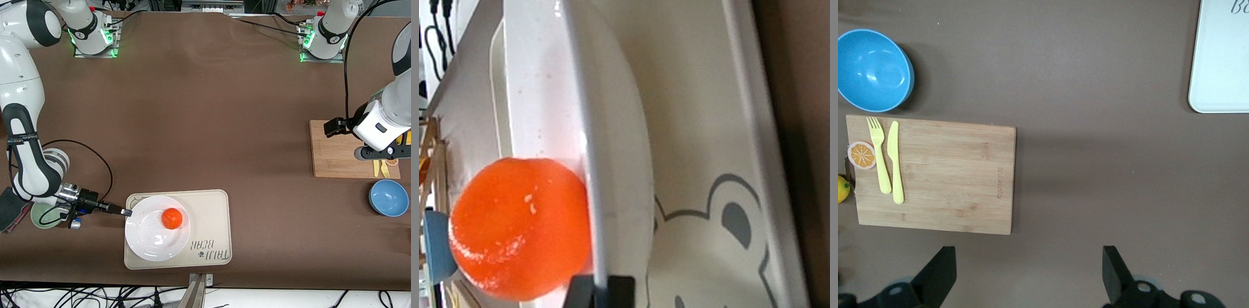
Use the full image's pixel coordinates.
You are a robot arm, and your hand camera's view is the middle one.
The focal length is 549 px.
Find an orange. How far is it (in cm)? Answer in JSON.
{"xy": [521, 228], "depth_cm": 25.2}
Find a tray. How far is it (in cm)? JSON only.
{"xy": [712, 123], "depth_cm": 19.2}
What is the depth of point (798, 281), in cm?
15.2
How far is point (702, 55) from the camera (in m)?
0.19
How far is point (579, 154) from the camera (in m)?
0.29
